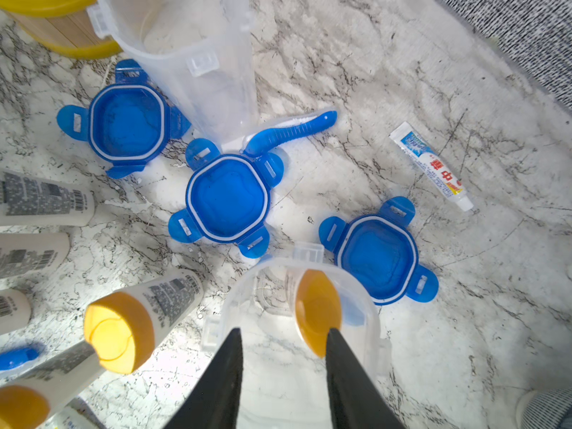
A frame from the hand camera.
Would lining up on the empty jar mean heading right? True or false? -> False
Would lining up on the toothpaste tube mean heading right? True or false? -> True
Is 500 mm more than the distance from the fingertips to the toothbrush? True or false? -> True
